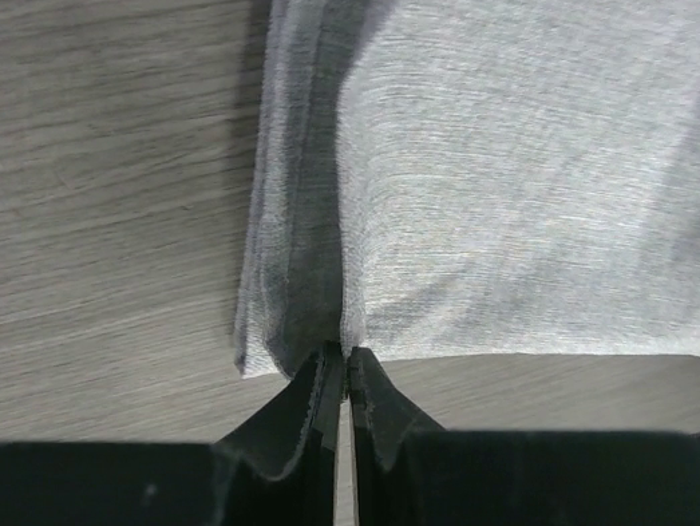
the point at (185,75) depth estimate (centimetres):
12.0
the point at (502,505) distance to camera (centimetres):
3.1
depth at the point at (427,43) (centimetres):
12.9
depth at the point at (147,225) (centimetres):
14.2
